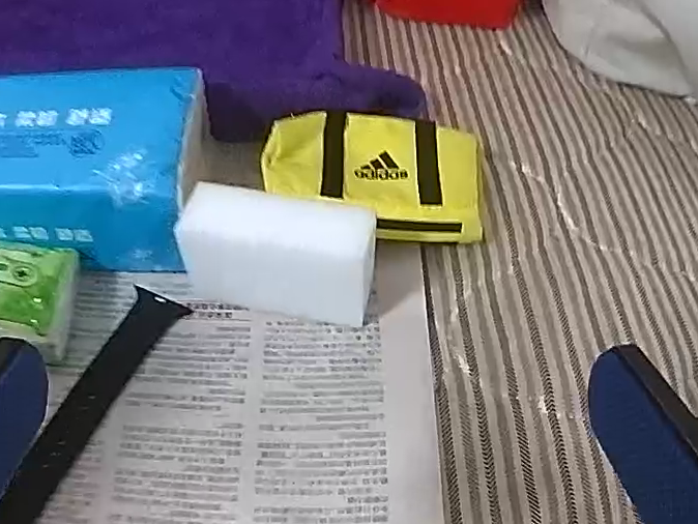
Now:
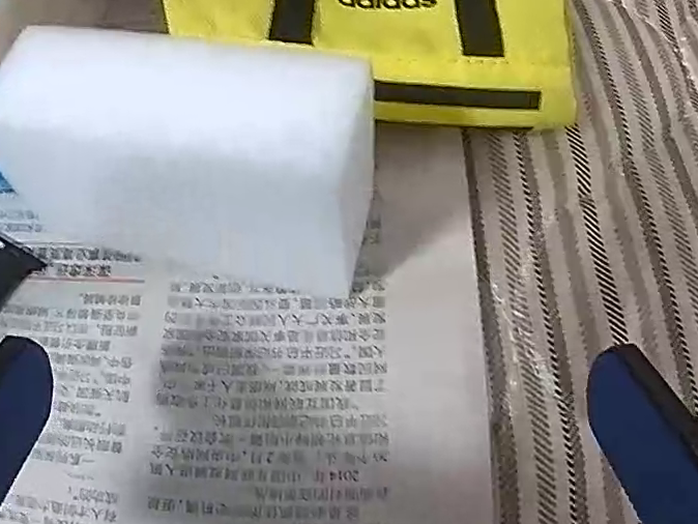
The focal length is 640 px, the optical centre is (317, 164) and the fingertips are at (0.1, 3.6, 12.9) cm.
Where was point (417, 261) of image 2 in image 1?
[396, 310]
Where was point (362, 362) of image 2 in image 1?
[370, 357]
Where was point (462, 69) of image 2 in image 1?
[420, 212]
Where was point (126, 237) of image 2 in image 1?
[244, 296]
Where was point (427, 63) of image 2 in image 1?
[402, 208]
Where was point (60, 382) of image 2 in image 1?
[206, 371]
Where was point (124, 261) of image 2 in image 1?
[239, 310]
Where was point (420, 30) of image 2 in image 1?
[399, 191]
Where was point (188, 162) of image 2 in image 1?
[289, 260]
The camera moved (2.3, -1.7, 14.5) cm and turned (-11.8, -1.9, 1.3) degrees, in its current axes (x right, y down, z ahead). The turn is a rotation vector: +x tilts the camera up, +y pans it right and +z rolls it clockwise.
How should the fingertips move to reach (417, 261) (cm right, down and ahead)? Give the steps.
Match in image 1: (396, 310)
Lens distortion: small
Corrected for the turn = (396, 310) rotated by (11.8, 1.9, -1.3) degrees = (417, 174)
Disparity in y = 174 - 261 = -87 px
Pixels from centre = 174 - 164 = 10 px
Depth = (focal length * move down - pixels from centre * move ahead) / disparity = (640 * (-1.7) - 10 * 14.5) / (-87) = (-1088 - 145) / (-87) = -1233 / (-87) = 14.2 cm
Right of the camera = (x - centre x) * depth / focal length = (417 - 317) * 14.2 / 640 = 2.2 cm
Down from the camera = (y - centre y) * depth / focal length = (261 - 164) * 14.2 / 640 = 2.2 cm
From the fingertips = (right, down, depth) - fingertips = (2.2, 2.2, 14.2) - (0.1, 3.6, 12.9) = (2.1, -1.4, 1.3) cm
Is that point where the fingertips would close? no
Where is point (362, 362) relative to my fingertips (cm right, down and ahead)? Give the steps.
Match in image 1: (370, 357)
Lens distortion: small
Corrected for the turn = (370, 357) rotated by (11.8, 1.9, -1.3) degrees = (392, 219)
Disparity in y = 219 - 362 = -143 px
Pixels from centre = 219 - 164 = 55 px
Depth = (focal length * move down - pixels from centre * move ahead) / disparity = (640 * (-1.7) - 55 * 14.5) / (-143) = (-1088 - 797.5) / (-143) = -1885.5 / (-143) = 13.2 cm
Right of the camera = (x - centre x) * depth / focal length = (362 - 317) * 13.2 / 640 = 0.9 cm
Down from the camera = (y - centre y) * depth / focal length = (362 - 164) * 13.2 / 640 = 4.1 cm
From the fingertips = (right, down, depth) - fingertips = (0.9, 4.1, 13.2) - (0.1, 3.6, 12.9) = (0.8, 0.5, 0.3) cm
Is that point where the fingertips would close? yes
